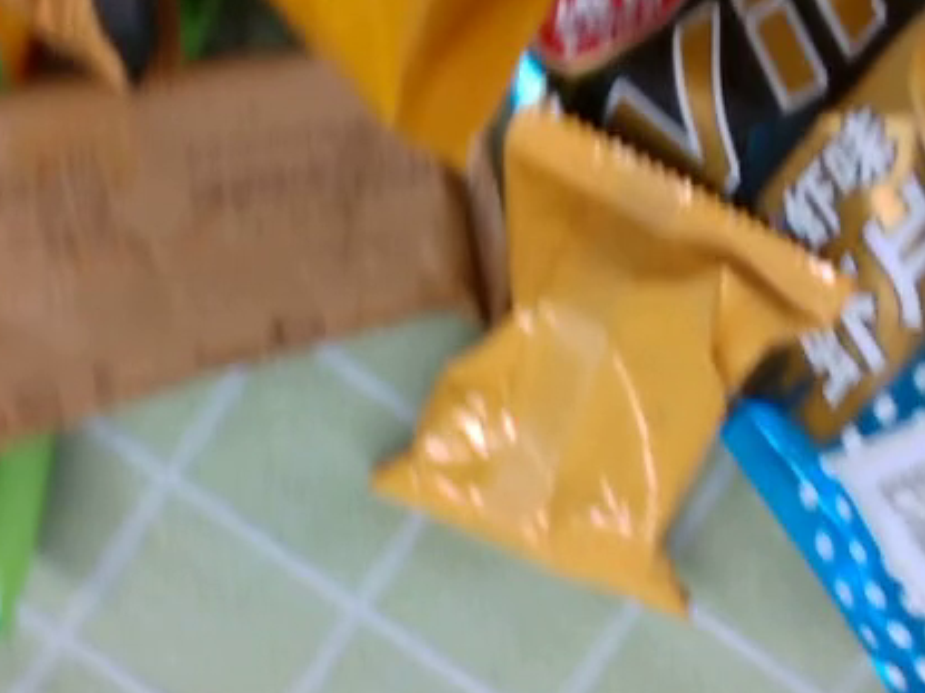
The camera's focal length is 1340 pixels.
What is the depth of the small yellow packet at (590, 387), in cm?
26.6
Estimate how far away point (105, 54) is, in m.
0.23
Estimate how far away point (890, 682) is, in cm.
28.9
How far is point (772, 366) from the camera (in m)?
0.27
